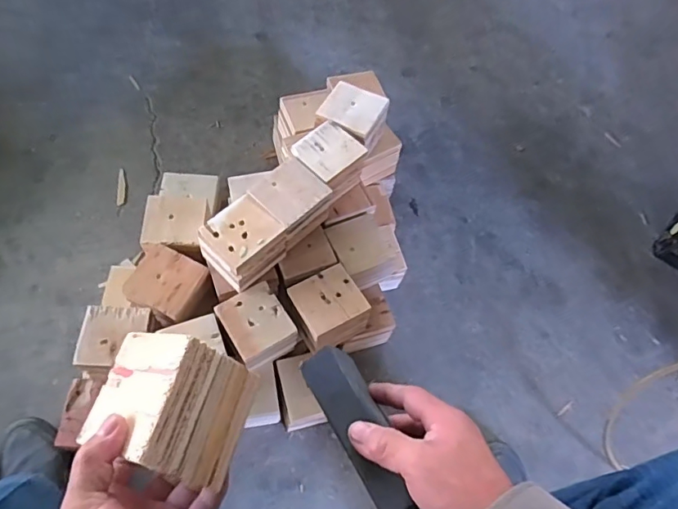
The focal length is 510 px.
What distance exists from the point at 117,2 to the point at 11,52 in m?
0.284

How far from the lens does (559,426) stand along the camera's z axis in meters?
0.831

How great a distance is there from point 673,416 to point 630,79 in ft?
2.533

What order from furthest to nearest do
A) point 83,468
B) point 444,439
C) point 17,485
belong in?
point 17,485 > point 444,439 > point 83,468

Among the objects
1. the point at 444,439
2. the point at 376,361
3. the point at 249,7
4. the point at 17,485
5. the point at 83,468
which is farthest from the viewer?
the point at 249,7

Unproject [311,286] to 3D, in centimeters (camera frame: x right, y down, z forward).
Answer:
(-4.1, 4.6, 74.2)

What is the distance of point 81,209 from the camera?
0.944 meters

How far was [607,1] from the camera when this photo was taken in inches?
56.36

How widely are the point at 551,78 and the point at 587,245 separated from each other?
43.7 centimetres

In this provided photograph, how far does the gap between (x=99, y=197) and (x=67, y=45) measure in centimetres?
44.7

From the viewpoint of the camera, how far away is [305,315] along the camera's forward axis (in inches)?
28.30

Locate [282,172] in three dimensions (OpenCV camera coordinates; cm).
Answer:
(-8.3, -12.0, 73.7)

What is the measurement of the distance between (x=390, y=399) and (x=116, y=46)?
43.69 inches

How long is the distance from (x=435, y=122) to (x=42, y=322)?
0.882 meters

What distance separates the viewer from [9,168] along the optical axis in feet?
3.207

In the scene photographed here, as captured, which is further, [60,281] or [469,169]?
[469,169]

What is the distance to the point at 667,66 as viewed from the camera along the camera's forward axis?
124.5cm

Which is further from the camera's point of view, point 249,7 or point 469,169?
point 249,7

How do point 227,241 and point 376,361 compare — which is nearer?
point 227,241

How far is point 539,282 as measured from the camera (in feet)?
3.166

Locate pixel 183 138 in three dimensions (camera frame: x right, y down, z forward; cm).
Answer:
(-32.8, -24.4, 105.5)

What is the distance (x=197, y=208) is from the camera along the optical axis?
2.616ft

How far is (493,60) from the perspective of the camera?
1243mm
